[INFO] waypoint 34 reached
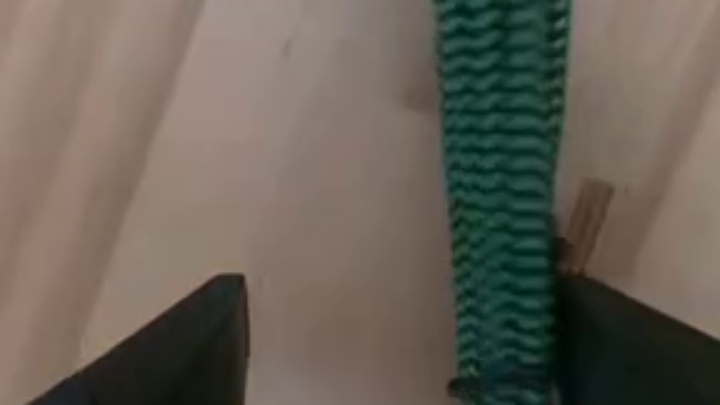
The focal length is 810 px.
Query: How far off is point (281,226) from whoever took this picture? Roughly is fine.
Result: 5 inches, roughly.
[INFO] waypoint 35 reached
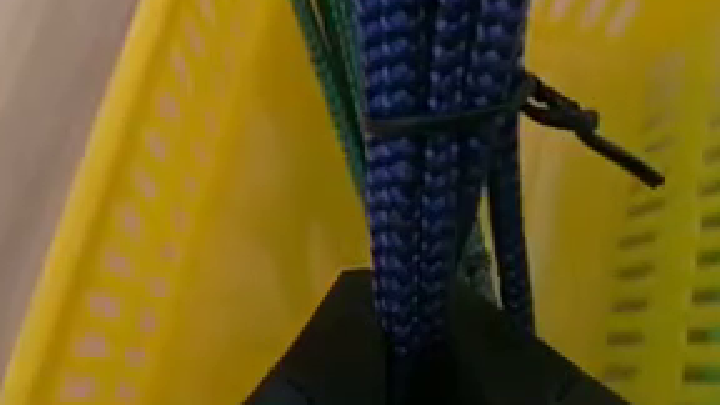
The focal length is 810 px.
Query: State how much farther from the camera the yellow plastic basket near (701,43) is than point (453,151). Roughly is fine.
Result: by 3 inches
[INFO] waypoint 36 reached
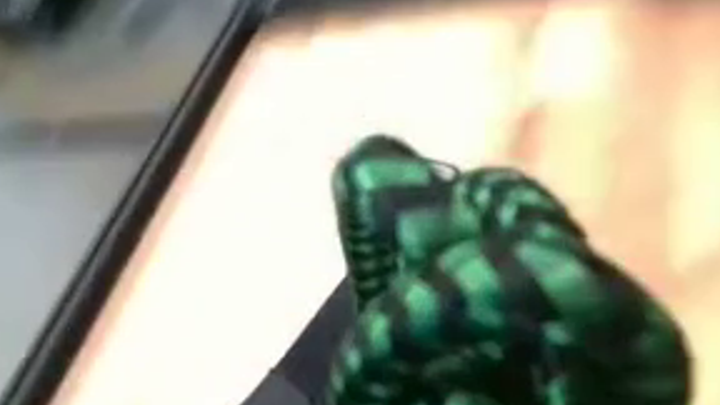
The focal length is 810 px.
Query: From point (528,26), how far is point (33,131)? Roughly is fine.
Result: approx 94 inches
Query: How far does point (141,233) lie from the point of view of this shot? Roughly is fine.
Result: Roughly 22 inches from the viewpoint.
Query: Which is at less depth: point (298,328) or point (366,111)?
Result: point (298,328)
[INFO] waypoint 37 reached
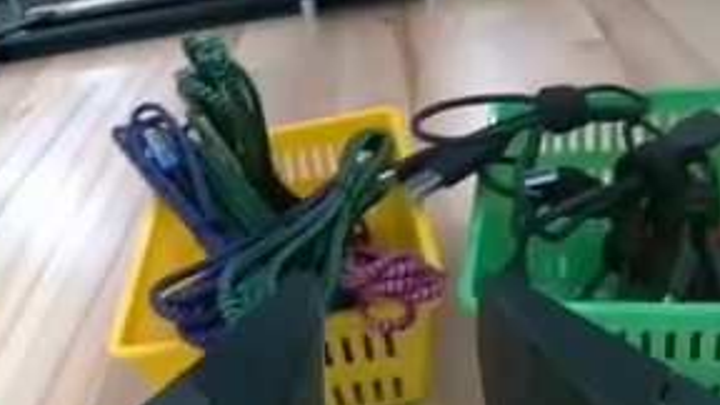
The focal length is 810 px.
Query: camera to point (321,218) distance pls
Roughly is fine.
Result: The depth is 12 inches.
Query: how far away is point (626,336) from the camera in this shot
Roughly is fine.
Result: About 10 inches.
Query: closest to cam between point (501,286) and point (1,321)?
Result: It looks like point (501,286) is nearer.
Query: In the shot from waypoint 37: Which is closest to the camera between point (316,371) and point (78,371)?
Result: Point (316,371) sits closer.
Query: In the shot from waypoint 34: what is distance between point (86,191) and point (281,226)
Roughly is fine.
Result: 1 inch
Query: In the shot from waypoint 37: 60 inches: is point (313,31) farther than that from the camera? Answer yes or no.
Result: No.
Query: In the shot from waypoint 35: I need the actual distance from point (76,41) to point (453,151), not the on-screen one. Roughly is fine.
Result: ~5 inches
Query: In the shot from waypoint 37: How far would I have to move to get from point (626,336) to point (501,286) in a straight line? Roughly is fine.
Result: Roughly 6 inches in a straight line.
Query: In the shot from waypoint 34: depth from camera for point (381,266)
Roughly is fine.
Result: Its depth is about 5 inches.
